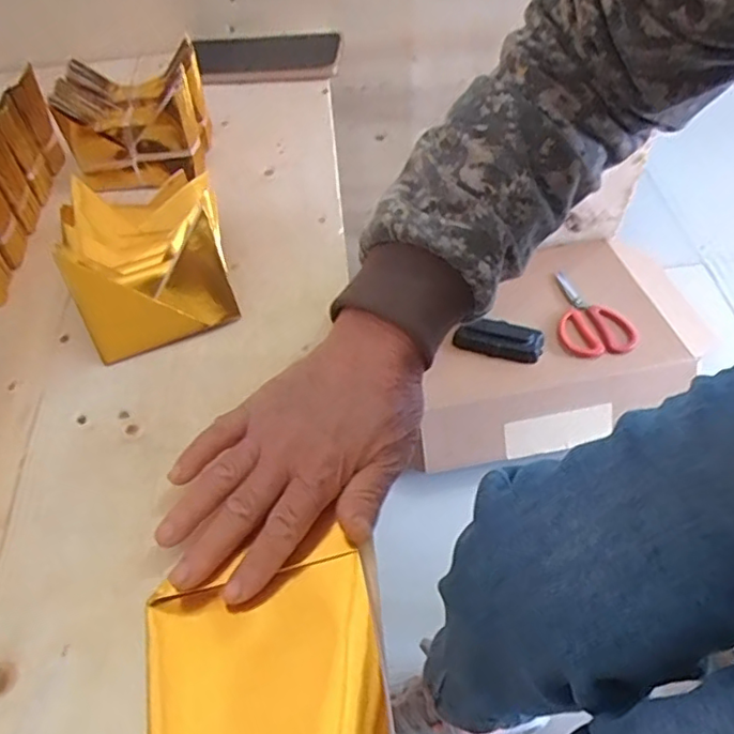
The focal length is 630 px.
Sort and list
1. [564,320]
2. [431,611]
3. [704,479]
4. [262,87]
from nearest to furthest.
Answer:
1. [704,479]
2. [262,87]
3. [431,611]
4. [564,320]

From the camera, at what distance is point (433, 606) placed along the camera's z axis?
74.3cm

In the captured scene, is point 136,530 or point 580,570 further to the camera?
point 136,530

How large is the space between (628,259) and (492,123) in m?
0.81

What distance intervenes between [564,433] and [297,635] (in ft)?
1.91

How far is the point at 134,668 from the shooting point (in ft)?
0.93

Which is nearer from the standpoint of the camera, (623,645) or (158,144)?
(623,645)

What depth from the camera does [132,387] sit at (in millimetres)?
393

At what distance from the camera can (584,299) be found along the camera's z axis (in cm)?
87.4

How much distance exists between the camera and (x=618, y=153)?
15.38 inches

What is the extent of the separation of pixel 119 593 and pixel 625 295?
753mm

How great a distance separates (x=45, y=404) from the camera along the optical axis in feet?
1.28

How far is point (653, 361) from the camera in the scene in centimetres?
80.8

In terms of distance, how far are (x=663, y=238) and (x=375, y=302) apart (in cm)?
89.0

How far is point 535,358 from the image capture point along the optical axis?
823 millimetres

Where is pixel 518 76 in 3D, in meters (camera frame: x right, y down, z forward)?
(0.079, -0.151, 0.354)

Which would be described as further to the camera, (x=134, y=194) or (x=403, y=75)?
(x=403, y=75)

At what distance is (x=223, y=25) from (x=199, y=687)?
0.66 metres

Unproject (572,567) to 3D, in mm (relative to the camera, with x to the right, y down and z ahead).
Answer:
(85, 84, 261)

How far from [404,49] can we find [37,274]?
0.49m

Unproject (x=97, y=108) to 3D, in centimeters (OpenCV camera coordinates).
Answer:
(-21.4, -20.4, 51.4)

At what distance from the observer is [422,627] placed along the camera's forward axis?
0.73 m

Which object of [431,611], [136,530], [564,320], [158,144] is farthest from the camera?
[564,320]
